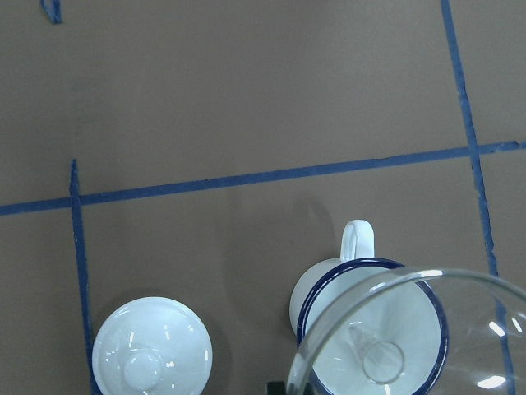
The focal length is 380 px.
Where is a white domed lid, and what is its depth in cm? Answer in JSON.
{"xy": [152, 347], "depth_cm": 33.9}
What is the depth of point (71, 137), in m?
0.368
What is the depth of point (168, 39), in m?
0.380
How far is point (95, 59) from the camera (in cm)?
37.5
